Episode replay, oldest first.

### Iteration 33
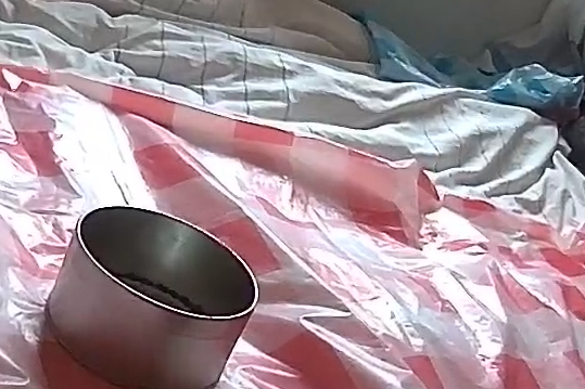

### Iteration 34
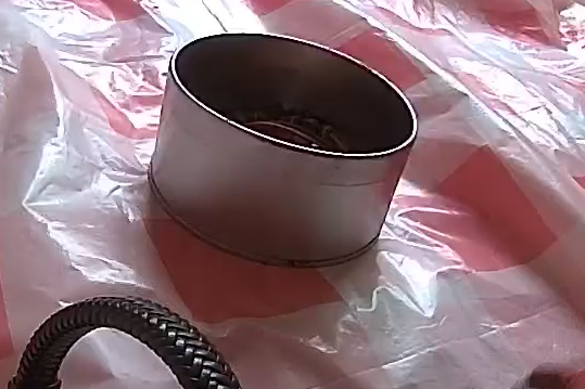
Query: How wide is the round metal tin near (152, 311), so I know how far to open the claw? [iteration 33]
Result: 90mm
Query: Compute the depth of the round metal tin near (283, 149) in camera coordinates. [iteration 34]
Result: 211mm
